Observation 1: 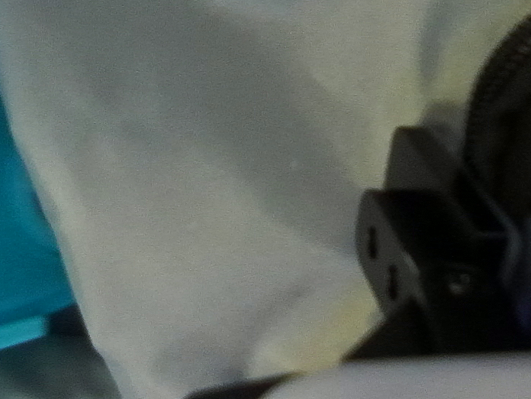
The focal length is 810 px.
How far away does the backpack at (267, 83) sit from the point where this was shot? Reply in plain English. 7.5 inches, roughly.
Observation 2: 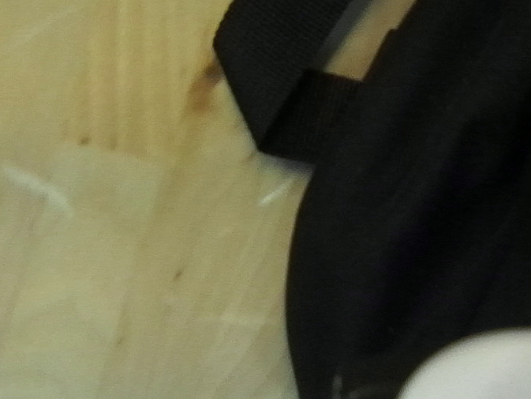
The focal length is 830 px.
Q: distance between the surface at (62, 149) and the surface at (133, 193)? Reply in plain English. About 0.9 inches apart.
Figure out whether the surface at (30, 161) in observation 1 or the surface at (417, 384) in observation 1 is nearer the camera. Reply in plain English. Looks like the surface at (417, 384) in observation 1.
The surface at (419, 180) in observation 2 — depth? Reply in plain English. I'd say 8.4 inches.
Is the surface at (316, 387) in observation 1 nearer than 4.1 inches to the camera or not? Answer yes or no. yes
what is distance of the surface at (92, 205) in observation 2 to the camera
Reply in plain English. 8.8 inches or so.
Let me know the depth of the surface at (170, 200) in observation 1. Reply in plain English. Estimated at 7.5 inches.
